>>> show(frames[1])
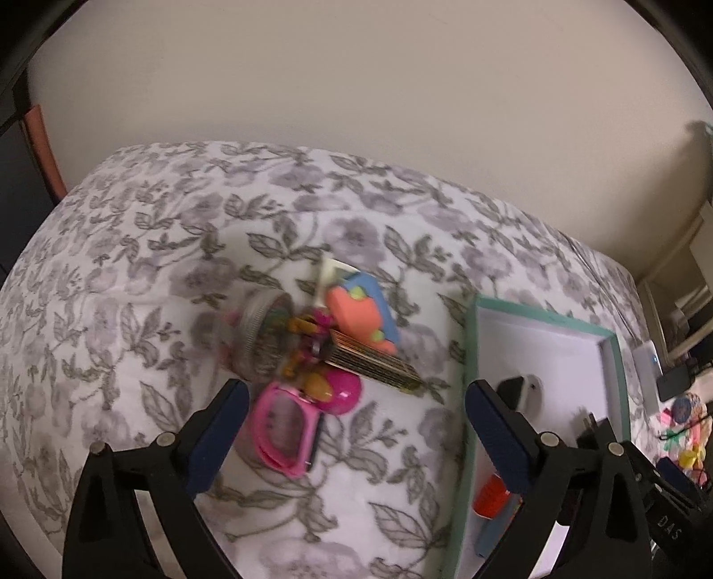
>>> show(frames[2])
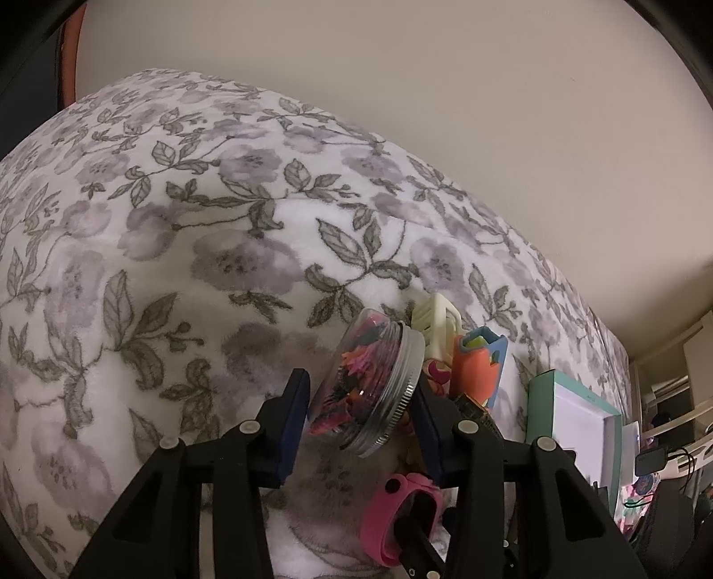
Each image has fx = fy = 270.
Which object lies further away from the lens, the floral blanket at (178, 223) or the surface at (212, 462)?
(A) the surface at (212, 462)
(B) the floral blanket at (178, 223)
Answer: B
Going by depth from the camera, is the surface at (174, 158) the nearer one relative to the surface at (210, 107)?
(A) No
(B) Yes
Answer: B
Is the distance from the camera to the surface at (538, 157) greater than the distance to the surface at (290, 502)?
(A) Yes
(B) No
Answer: A
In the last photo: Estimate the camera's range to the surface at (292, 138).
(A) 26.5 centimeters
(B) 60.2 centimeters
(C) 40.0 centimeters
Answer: A
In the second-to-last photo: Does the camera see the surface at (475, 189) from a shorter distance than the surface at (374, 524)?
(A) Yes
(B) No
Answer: B
